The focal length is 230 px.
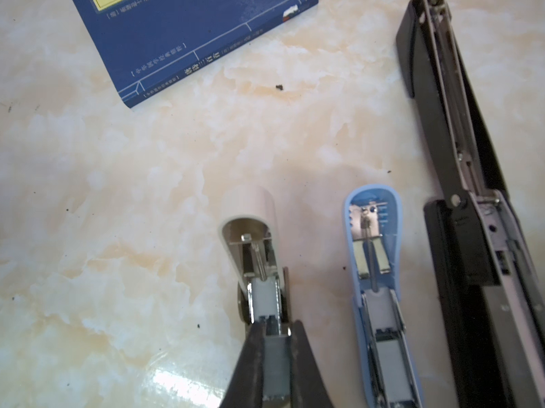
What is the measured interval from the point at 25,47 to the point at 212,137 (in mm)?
219

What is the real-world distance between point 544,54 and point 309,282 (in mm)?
234

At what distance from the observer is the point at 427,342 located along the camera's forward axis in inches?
4.93

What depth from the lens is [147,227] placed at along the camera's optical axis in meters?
0.160

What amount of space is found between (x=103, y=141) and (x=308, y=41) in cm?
18.4

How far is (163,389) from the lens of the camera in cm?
13.2

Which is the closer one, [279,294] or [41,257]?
[279,294]

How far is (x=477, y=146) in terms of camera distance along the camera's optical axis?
0.126 m

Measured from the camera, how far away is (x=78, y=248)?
160 mm

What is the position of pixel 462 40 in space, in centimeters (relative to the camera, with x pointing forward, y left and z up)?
(17.9, -14.9, 12.0)

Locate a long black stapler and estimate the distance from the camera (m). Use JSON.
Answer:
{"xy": [472, 211], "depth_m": 0.115}

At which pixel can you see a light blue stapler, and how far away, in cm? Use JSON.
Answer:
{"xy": [373, 254], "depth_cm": 12.3}

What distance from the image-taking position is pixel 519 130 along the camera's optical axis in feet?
0.506

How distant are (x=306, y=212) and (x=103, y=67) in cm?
21.8

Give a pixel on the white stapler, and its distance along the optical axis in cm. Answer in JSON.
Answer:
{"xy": [249, 226], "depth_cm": 8.6}

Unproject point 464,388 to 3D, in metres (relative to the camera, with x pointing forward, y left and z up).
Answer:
(0.114, -0.097, -0.087)

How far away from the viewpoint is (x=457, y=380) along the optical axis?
118 millimetres

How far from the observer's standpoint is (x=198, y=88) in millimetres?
190

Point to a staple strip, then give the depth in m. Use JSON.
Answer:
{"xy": [276, 371], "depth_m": 0.079}

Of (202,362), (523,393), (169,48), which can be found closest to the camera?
(523,393)

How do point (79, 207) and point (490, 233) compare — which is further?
point (79, 207)
